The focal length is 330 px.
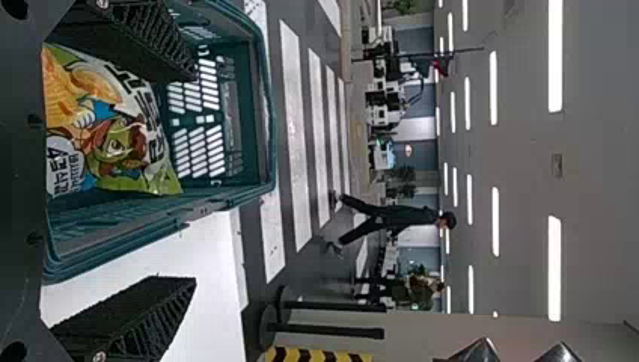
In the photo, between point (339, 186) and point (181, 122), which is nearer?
point (181, 122)

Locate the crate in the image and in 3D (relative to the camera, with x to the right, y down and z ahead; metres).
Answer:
[259,113], at (-0.075, -0.082, 0.409)

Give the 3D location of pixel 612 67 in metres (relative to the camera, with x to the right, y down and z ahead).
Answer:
(2.329, -0.895, 2.577)

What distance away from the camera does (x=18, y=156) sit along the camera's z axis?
0.12 metres

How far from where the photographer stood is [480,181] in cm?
704.0

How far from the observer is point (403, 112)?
9870 mm

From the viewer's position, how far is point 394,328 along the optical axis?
2.67 meters

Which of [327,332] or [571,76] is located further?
[571,76]

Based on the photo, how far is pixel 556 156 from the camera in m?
3.52

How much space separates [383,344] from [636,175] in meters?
2.22

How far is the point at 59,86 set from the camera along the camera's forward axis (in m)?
0.25

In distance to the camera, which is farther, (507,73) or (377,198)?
(377,198)

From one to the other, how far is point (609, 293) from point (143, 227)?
12.033 ft

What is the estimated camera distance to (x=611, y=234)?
8.699 ft

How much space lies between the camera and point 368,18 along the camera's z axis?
30.361 ft

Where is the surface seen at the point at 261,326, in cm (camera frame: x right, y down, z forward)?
(-42.0, 106.2, 234.9)

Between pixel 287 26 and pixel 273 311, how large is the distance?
103.29 inches

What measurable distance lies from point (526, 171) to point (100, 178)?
5094mm
